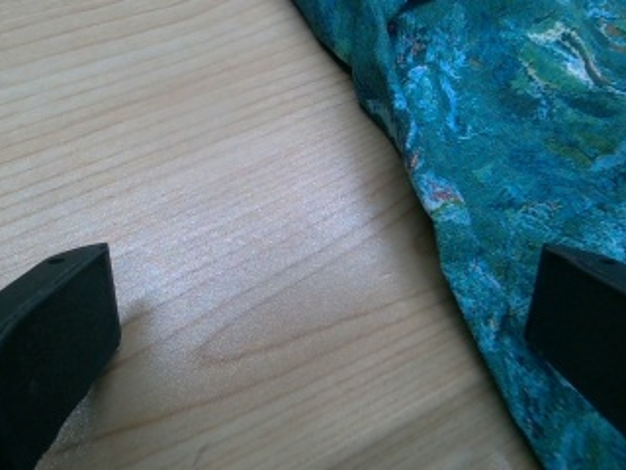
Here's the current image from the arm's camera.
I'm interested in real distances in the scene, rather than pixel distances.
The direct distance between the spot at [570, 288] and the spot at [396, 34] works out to 9.2 centimetres.
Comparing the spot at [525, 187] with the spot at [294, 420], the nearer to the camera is the spot at [294, 420].
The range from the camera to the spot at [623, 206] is 11.9 centimetres.
